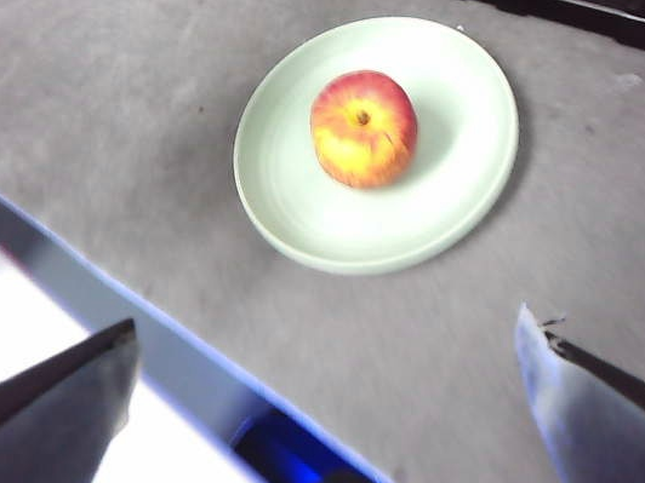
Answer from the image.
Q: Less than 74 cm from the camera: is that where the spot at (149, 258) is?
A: Yes
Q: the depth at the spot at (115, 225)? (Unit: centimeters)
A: Roughly 43.9 cm
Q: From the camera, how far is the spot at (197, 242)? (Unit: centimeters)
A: Roughly 41.4 cm
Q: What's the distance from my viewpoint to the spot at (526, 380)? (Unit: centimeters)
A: Roughly 12.6 cm
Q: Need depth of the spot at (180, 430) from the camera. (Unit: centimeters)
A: Roughly 35.9 cm
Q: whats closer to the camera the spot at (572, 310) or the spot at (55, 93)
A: The spot at (572, 310)
